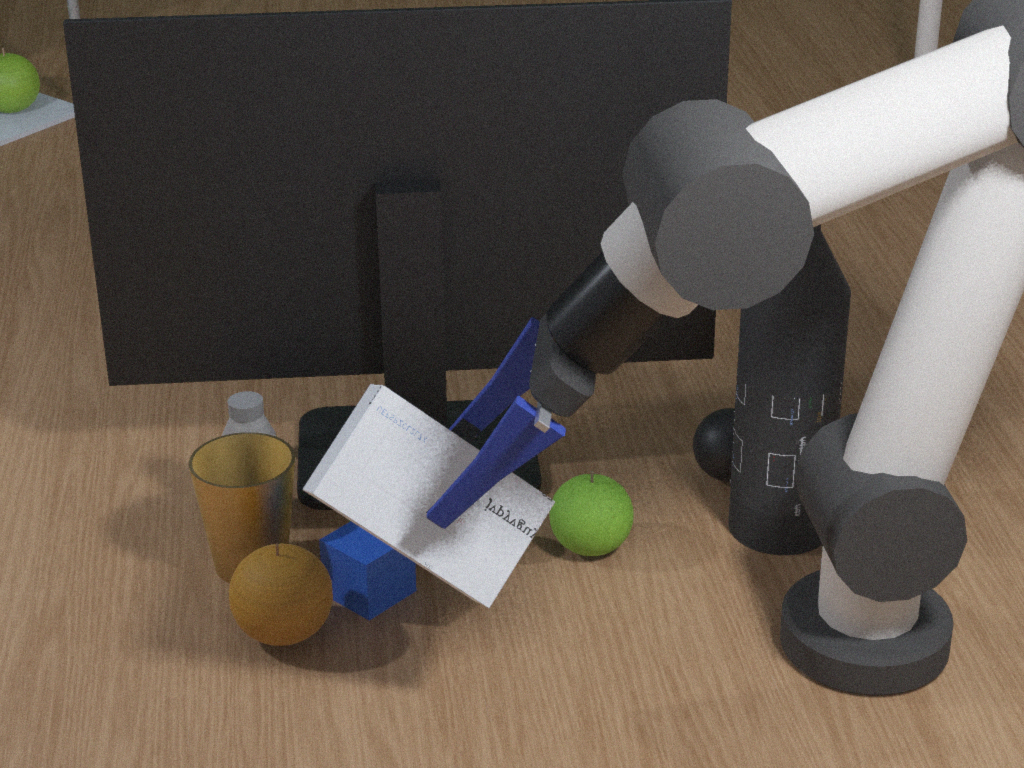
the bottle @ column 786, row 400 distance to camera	1.56 metres.
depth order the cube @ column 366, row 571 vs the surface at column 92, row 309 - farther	The surface at column 92, row 309.
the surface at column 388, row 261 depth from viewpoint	1.65 metres.
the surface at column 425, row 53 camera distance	1.59 metres.
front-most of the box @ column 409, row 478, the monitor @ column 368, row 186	The box.
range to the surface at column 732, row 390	1.89 metres.
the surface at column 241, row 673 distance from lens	1.50 metres.
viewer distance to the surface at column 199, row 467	1.60 metres.
